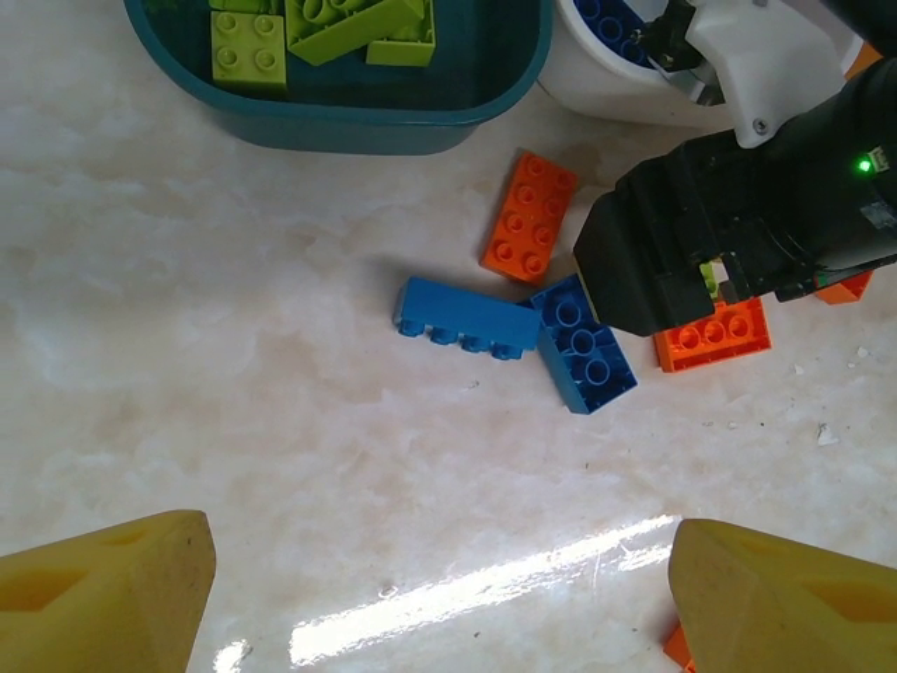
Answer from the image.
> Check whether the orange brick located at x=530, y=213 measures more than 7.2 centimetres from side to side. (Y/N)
N
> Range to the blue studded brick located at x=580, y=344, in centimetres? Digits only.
27.3
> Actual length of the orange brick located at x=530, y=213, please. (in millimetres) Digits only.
66
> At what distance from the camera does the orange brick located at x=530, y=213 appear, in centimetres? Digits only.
28.1
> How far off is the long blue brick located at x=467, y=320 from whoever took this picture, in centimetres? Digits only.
24.9
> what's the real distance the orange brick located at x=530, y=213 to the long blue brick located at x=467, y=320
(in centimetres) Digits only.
7.3
